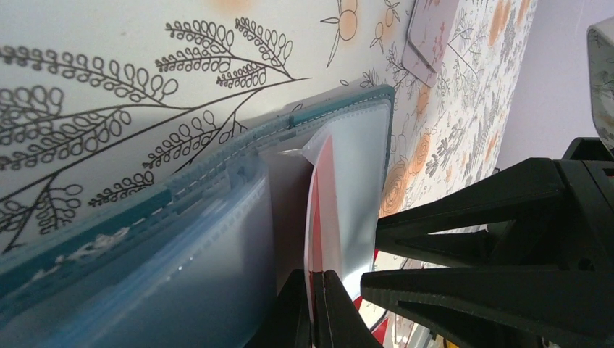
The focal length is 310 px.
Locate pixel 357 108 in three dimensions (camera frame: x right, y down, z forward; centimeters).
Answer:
(1.7, -2.3, 11.0)

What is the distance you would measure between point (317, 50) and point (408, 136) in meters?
0.097

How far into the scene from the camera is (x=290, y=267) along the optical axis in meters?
0.098

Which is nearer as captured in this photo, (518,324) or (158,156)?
(158,156)

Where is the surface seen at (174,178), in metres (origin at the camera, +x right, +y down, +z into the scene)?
(-0.027, 0.001, 0.063)

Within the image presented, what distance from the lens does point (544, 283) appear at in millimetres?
95

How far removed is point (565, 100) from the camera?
0.559m

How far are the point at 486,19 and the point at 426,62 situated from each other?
134 millimetres

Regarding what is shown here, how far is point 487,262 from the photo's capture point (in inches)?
5.89

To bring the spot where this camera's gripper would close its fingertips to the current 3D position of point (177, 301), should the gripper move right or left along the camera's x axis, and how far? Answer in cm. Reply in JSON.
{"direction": "left", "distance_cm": 2.9}

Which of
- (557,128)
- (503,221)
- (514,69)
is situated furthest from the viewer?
(557,128)

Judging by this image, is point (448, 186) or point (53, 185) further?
point (448, 186)

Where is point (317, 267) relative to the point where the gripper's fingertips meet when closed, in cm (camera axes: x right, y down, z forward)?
(0.1, -0.4, 0.6)

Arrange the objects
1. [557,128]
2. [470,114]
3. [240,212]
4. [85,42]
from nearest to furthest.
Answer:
[85,42] < [240,212] < [470,114] < [557,128]

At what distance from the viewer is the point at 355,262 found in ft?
0.459

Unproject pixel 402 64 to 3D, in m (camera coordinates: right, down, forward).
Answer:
(0.042, -0.049, 0.139)

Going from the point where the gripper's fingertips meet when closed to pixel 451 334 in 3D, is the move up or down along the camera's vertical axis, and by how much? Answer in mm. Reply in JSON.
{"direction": "down", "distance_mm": 31}

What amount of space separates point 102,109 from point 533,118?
0.733 meters

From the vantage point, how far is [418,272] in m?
0.117

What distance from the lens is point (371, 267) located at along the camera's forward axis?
157mm

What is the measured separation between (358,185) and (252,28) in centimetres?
7.0

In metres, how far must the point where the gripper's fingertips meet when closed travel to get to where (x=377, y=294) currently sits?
0.044

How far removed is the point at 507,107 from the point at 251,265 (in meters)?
0.575

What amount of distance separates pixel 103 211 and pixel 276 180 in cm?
4.1

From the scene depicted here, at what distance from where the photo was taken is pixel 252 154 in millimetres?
77

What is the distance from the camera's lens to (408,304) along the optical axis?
12.9 centimetres

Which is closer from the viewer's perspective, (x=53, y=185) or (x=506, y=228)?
(x=53, y=185)
